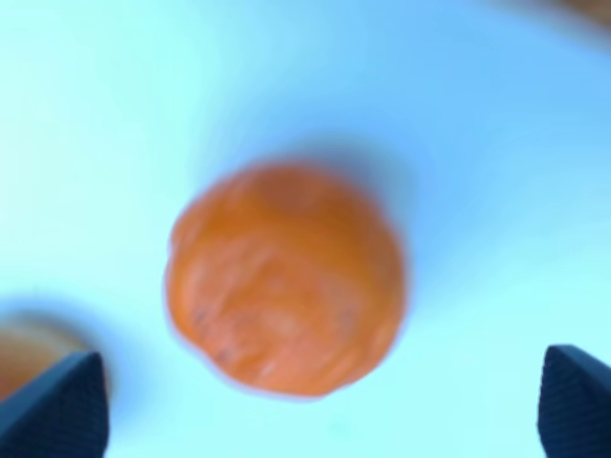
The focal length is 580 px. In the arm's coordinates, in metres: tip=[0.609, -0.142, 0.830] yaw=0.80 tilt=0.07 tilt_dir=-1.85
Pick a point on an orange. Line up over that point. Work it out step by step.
Orange: at (286, 301)
Going straight down, the gripper lands at: (321, 242)
Error right in the picture ≈ -0.011 m
Error up in the picture ≈ -0.018 m
Picture right, in the arm's axes = (cos(yaw), sin(yaw)) = (cos(0.80), sin(0.80)) = (0.697, 0.717)
Picture up, in the arm's axes = (-sin(yaw), cos(yaw)) = (-0.717, 0.697)
Move = error right × picture right + error up × picture up = -0.011 × (0.697, 0.717) + (-0.018) × (-0.717, 0.697) = (0.005, -0.020) m
New position = tip + move = (0.609, -0.142) + (0.005, -0.020) = (0.614, -0.162) m
Length of the move = √(0.005² + (-0.020)²) = 0.021 m
Lined up before moving (within 0.02 m)? 0.021 ≥ 0.02, so no
